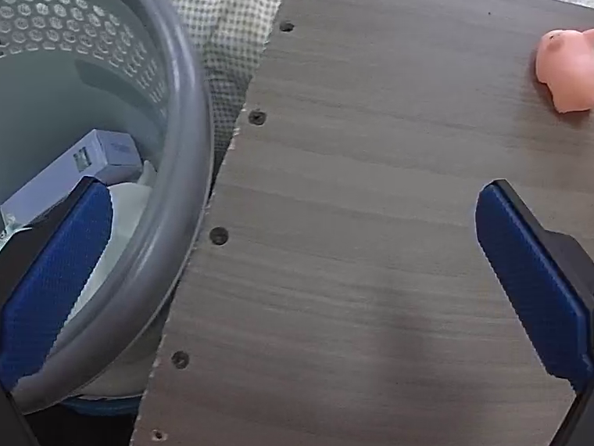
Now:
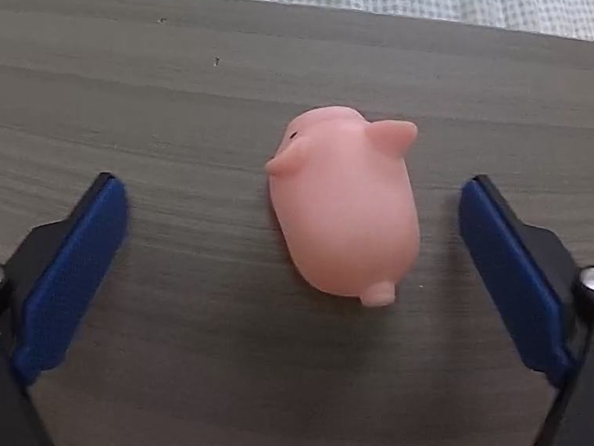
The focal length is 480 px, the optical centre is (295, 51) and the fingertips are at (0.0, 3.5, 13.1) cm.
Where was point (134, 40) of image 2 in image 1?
out of view
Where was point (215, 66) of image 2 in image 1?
[489, 15]
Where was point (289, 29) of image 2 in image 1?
[522, 2]
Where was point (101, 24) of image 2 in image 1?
out of view
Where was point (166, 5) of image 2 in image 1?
out of view
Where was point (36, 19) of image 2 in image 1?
out of view
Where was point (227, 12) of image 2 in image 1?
out of view
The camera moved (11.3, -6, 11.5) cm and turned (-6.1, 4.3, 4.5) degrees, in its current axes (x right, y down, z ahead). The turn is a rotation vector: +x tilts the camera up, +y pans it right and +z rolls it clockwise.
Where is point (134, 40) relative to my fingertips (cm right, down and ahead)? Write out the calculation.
Match in image 1: out of view, so can't triangulate
Depth ~ 15.2 cm
Right of the camera ~ -5.3 cm
Down from the camera ~ -0.4 cm
Offset = (right, down, depth) - fingertips = (-5.3, -0.4, 15.2) - (0.0, 3.5, 13.1) = (-5.3, -3.9, 2.1) cm
Between the fingers? no
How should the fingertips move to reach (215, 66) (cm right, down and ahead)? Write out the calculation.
Match in image 1: (489, 15)
Lens distortion: too large to triangulate
Depth ~ 14.7 cm
Right of the camera = (x - centre x) * depth / focal length = (215 - 295) * 14.7 / 480 = -2.5 cm
Down from the camera = (y - centre y) * depth / focal length = (66 - 51) * 14.7 / 480 = 0.5 cm
Offset = (right, down, depth) - fingertips = (-2.5, 0.5, 14.7) - (0.0, 3.5, 13.1) = (-2.5, -3.0, 1.6) cm
Between the fingers? no
